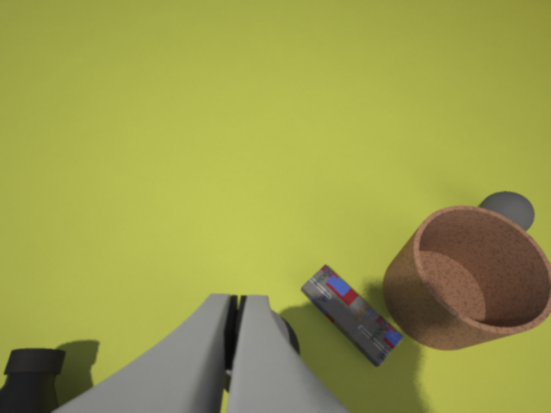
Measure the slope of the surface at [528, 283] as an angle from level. 90 deg
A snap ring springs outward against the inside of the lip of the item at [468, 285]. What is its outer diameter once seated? 7.7 cm
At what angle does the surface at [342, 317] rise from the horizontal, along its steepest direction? 1 deg
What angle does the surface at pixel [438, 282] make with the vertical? 90 deg
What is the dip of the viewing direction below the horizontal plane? 58 deg
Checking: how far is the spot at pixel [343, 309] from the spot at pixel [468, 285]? 10.8 cm
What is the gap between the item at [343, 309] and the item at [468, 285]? 0.7 cm
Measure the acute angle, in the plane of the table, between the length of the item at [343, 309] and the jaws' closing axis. 45 deg
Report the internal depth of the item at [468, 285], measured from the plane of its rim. 6.8 cm
